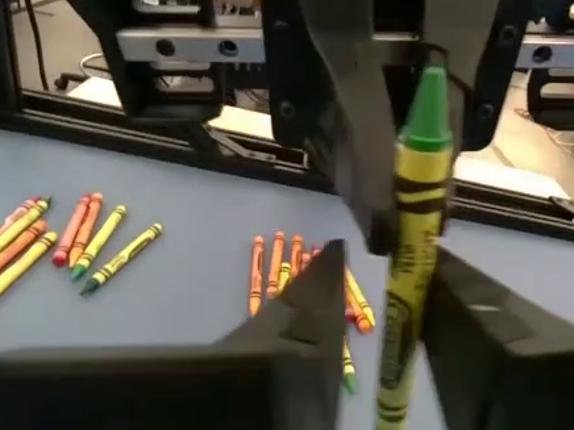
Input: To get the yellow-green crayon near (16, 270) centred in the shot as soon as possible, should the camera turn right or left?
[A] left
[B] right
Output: [A]
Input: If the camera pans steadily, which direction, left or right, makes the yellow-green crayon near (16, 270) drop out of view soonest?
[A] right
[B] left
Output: [A]
